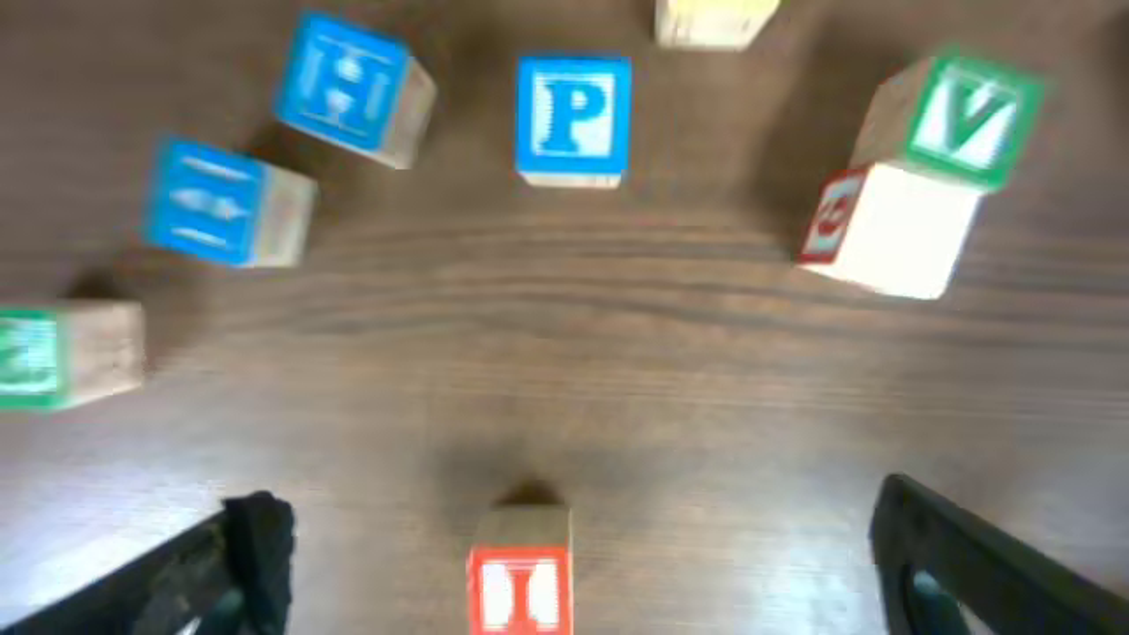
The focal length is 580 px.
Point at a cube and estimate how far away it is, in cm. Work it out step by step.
Pixel: (233, 203)
Edge pixels: (215, 262), (245, 157)
Span in the image = √((245 - 215)² + (262 - 157)²) = 109 px
Real span ≈ 3.1 cm
Depth = focal length · real span / span in the image = 580 · 3.1 / 109 = 16.5 cm
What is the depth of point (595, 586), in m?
0.202
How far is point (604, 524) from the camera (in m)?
0.199
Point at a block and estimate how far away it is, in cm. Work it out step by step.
Pixel: (358, 89)
Edge pixels: (338, 145), (378, 36)
Span in the image = √((378 - 338)² + (145 - 36)²) = 116 px
Real span ≈ 3.2 cm
Depth = focal length · real span / span in the image = 580 · 3.2 / 116 = 16.0 cm
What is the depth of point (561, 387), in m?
0.195
